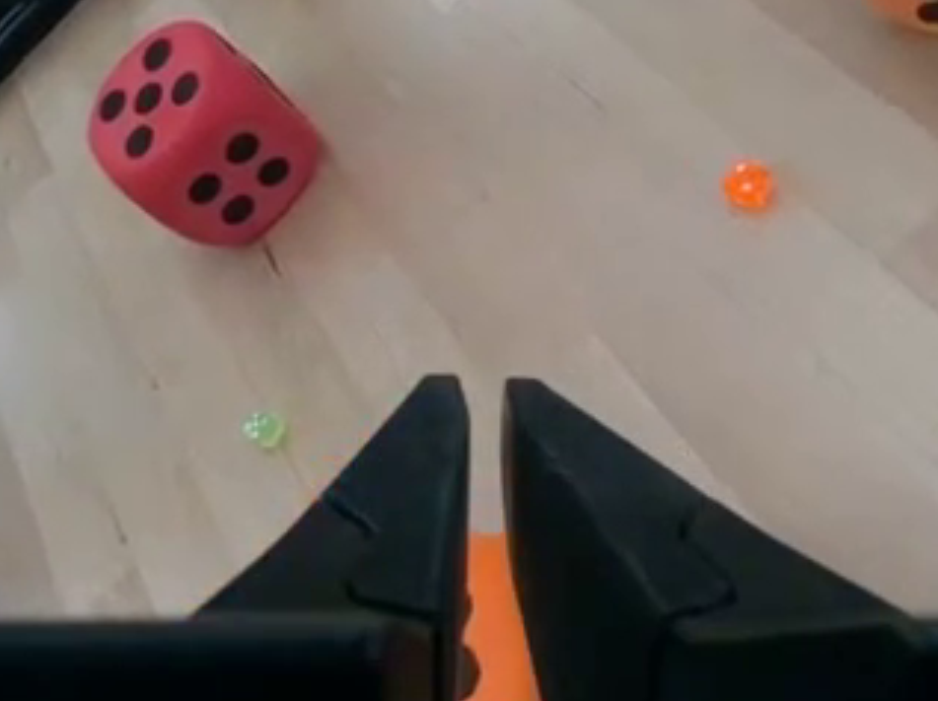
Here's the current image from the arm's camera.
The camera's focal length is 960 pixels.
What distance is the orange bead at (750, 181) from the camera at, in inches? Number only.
14.3

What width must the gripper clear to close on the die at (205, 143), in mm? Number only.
106

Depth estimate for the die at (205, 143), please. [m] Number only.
0.432

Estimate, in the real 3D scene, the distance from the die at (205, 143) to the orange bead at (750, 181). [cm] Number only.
23.2

